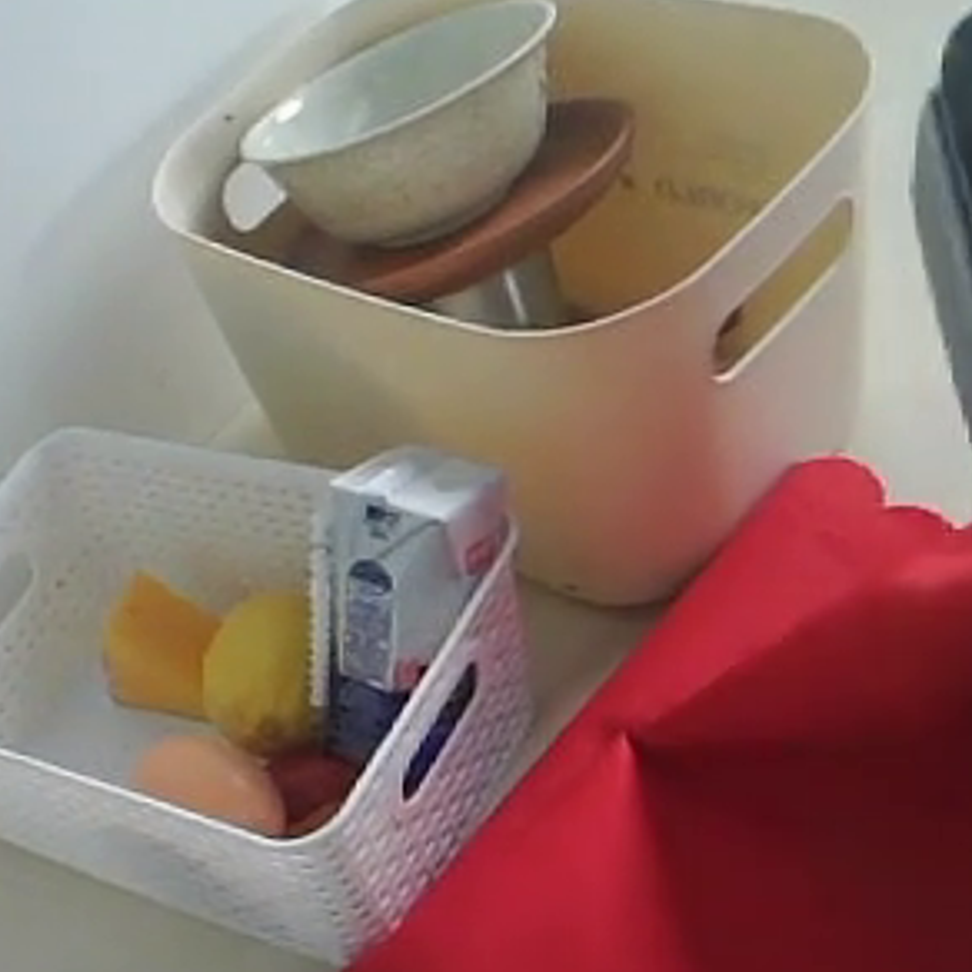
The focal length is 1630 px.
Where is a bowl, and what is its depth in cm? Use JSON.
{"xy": [414, 138], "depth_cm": 59.2}
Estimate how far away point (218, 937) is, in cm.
57.7
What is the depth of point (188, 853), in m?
0.532
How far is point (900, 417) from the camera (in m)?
0.634
